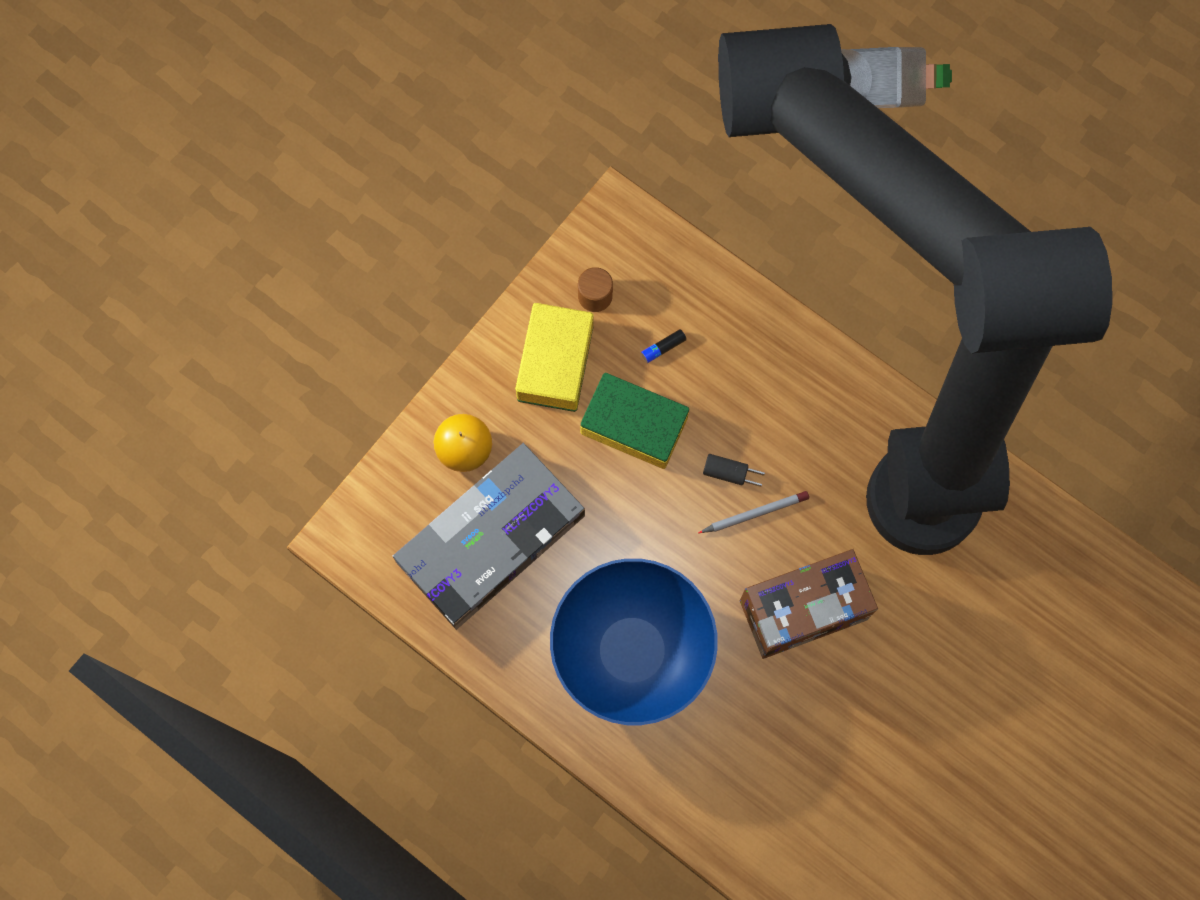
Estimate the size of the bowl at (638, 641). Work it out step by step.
True size: about 16.7 cm
Endpoints: (550, 641), (717, 641)
Size in pixels = 717 - 550 = 167 px
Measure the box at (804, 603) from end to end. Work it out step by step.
True size: about 12.4 cm
Endpoints: (749, 625), (866, 581)
Size in pixels = sqrt((866 - 749)^2 + (625 - 581)^2) = 125 px
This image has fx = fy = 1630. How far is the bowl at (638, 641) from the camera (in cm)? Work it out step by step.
Depth = focal length * true size / size in pixels = 1630 * 16.7 / 167 = 163.0 cm
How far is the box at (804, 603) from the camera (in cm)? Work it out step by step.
Depth = focal length * true size / size in pixels = 1630 * 12.4 / 125 = 161.7 cm
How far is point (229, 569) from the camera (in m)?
2.54
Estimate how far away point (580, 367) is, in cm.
172.2
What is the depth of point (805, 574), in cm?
163.2
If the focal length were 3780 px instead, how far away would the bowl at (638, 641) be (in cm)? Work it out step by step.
Depth = focal length * true size / size in pixels = 3780 * 16.7 / 167 = 378.0 cm
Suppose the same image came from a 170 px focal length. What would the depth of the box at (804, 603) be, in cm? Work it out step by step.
Depth = focal length * true size / size in pixels = 170 * 12.4 / 125 = 16.9 cm
